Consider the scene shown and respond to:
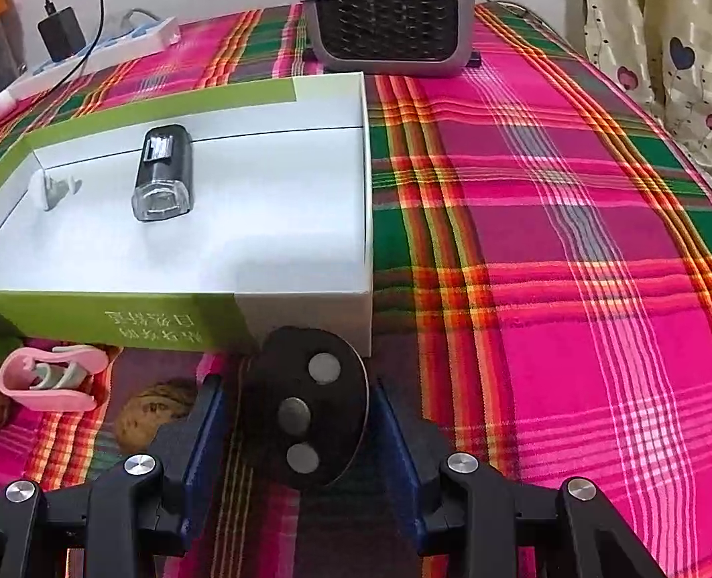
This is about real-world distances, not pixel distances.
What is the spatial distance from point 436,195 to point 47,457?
7.86 inches

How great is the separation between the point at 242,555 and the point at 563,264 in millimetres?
160

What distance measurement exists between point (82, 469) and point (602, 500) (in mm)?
155

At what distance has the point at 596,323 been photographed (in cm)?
14.2

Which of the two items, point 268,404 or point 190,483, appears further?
point 268,404

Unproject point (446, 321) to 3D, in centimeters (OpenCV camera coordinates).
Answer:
(3.3, 1.2, 14.6)

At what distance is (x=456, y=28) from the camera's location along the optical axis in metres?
0.227

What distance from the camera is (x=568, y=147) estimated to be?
0.215 m

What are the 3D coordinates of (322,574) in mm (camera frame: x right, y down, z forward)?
(-6, 81, 96)

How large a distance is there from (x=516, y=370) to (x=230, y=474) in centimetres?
10.0

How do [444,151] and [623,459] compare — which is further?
[444,151]

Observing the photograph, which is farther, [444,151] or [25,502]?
[444,151]

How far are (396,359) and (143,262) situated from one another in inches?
4.69

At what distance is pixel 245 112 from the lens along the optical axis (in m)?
0.212

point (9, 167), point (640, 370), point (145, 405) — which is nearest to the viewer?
point (145, 405)

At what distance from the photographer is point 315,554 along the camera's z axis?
0.328ft

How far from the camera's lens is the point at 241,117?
215mm

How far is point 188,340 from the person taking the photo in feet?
0.433

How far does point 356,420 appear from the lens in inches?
4.18

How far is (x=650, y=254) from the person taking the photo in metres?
0.161

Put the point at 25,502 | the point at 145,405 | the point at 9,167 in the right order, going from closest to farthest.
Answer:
the point at 25,502 < the point at 145,405 < the point at 9,167

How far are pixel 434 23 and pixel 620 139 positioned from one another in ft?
0.475

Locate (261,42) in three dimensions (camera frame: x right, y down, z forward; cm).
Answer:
(-8.6, -24.4, 34.7)
